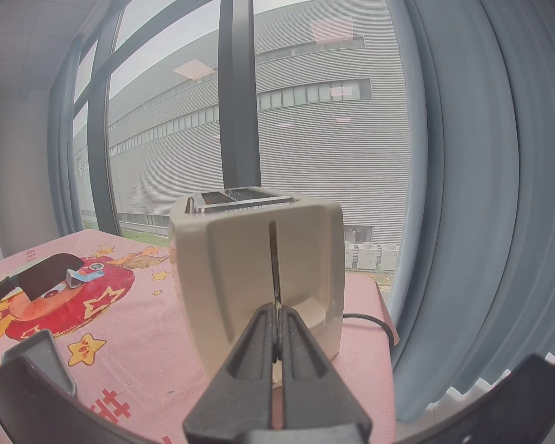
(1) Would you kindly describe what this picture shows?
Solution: A gripper reaches towards a cream toaster on a table with a pink patterned cloth, in front of large windows with blue-grey curtains and a building outside.
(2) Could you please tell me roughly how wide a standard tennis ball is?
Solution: About 6.7 centimetres.
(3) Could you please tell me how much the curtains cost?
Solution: I can't tell from the photo.
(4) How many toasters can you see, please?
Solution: One.
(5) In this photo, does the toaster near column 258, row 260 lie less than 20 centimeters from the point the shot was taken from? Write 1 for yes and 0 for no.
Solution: 1
